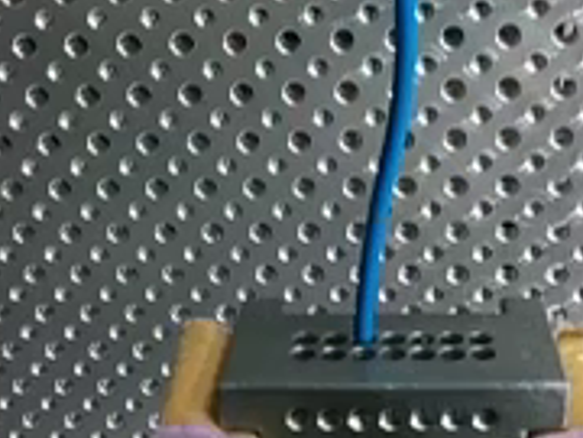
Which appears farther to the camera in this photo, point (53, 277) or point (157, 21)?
point (53, 277)

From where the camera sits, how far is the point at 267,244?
40.2cm

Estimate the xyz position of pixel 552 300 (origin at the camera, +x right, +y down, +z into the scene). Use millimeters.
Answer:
(107, 33, 392)

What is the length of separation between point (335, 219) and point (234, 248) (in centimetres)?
4.5

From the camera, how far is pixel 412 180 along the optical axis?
14.93 inches

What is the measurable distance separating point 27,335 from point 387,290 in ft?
0.536

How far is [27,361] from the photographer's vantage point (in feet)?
1.486

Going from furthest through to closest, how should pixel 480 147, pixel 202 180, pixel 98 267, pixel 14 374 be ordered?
pixel 14 374 > pixel 98 267 > pixel 202 180 > pixel 480 147

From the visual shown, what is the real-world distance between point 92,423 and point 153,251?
100 mm

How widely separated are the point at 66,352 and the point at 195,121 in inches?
5.25

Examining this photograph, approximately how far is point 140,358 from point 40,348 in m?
0.045

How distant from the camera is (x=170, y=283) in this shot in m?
0.420

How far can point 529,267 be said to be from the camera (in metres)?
0.386

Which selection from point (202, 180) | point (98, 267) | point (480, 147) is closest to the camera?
point (480, 147)

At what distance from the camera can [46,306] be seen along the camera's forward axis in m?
0.438

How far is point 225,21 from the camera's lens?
1.177 ft

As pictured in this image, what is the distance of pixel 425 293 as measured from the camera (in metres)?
0.400

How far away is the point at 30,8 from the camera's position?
14.55 inches

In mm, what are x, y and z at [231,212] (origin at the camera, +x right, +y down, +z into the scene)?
(-24, -3, 400)

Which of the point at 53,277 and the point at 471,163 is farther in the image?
the point at 53,277

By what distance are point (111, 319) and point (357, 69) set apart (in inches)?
6.31

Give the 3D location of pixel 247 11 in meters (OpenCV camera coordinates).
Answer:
(-0.016, -0.075, 0.355)

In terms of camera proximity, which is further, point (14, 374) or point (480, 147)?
point (14, 374)
